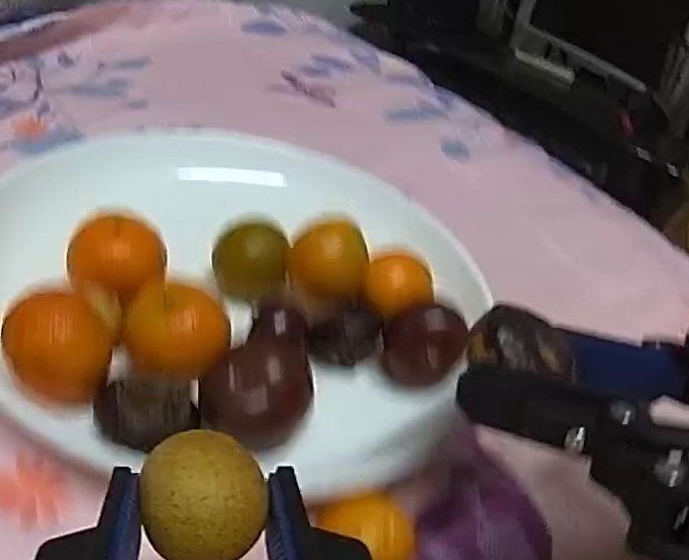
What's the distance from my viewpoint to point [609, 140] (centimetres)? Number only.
103.7
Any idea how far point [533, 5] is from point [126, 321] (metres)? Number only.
1.579
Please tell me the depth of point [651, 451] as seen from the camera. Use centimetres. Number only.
12.6
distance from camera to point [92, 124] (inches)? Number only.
16.0
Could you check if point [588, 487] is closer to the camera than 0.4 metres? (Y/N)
Y
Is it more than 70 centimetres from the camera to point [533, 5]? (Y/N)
Y
